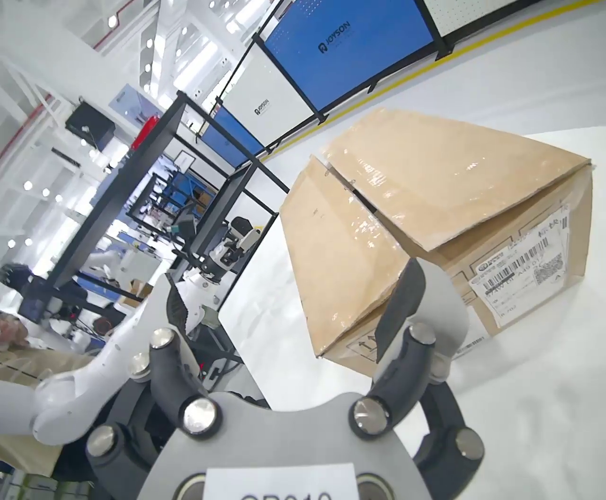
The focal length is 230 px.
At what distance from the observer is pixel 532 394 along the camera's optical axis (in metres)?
0.21

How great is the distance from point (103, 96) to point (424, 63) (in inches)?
160.29

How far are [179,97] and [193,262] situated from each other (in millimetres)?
662

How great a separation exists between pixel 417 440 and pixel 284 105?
3394 mm

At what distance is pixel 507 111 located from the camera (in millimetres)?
1040

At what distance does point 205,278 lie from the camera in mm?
477

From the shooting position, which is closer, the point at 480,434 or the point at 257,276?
the point at 480,434

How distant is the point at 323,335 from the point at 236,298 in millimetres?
551

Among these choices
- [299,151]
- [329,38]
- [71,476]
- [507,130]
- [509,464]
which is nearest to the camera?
[509,464]

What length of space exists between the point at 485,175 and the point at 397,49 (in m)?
2.51

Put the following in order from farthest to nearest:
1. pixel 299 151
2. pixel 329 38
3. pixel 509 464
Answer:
pixel 299 151
pixel 329 38
pixel 509 464

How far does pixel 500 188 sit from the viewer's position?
0.15 metres

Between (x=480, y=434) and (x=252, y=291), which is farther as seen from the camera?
(x=252, y=291)

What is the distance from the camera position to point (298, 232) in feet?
1.11

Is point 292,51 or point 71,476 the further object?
point 292,51

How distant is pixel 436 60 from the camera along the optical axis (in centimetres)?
175.2

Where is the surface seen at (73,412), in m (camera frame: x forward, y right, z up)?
(0.401, -0.407, -0.294)

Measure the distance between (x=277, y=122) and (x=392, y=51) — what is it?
175.8 centimetres

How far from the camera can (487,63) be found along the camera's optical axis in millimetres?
1300

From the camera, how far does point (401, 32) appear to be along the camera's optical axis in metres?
1.71

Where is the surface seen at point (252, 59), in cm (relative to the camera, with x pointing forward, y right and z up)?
(245.7, -47.0, 215.9)

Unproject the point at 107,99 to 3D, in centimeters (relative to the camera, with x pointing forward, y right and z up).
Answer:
(308.4, -266.9, 220.1)

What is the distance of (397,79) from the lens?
2.05 metres
